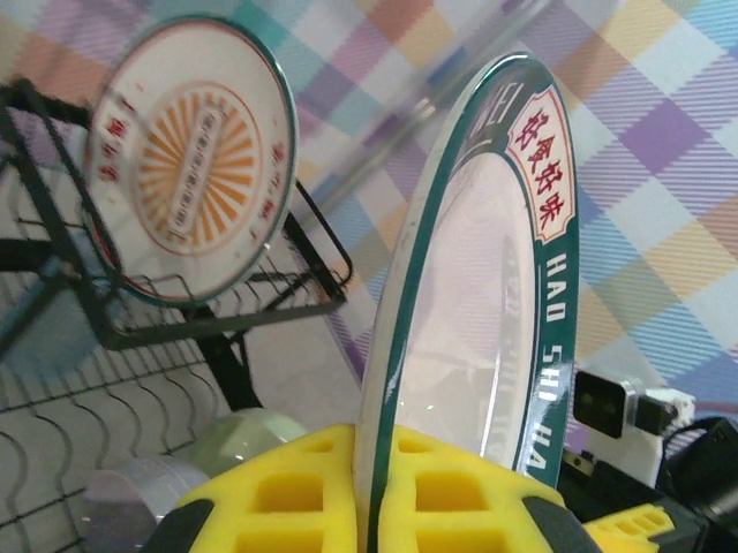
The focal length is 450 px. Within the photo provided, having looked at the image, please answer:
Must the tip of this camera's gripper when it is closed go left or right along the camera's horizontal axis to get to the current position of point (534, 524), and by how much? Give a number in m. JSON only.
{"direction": "right", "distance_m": 0.021}

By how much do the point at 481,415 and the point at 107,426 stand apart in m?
0.401

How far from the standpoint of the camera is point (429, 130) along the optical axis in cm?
92.1

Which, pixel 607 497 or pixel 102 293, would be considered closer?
pixel 102 293

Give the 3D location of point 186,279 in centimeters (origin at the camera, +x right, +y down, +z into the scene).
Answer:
(-12.1, 0.1, 31.1)

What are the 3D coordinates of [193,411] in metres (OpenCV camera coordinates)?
(-0.197, 0.156, 0.524)

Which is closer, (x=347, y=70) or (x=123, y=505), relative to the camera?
(x=123, y=505)

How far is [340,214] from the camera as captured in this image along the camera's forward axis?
40.40 inches

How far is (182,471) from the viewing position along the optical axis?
13.09 inches

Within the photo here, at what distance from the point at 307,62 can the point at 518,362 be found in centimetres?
64.5

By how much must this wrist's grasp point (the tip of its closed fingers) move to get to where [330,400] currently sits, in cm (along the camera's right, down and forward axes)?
(-5.5, 17.1, 67.2)

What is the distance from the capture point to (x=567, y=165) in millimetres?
188

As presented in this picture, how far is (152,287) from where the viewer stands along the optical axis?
1.031 ft

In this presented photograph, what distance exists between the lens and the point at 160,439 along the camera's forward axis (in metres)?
0.475

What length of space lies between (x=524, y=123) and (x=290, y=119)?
0.161 m

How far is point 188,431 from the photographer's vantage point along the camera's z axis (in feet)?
1.654

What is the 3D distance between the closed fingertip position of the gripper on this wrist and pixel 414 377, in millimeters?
59

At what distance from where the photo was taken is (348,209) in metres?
1.015

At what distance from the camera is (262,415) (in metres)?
0.429

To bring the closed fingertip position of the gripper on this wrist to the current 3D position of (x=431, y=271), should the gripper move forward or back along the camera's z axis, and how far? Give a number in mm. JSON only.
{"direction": "forward", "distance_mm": 57}

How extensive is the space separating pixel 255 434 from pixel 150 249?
0.780 ft

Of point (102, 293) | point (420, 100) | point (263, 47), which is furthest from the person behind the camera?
point (420, 100)

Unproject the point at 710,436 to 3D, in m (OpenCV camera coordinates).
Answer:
(0.257, 0.116, 0.330)

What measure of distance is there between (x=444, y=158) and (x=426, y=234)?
1.6cm

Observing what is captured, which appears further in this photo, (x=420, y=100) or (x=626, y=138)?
(x=420, y=100)

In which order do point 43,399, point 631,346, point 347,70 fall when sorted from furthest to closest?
1. point 347,70
2. point 631,346
3. point 43,399

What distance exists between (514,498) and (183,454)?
0.497 meters
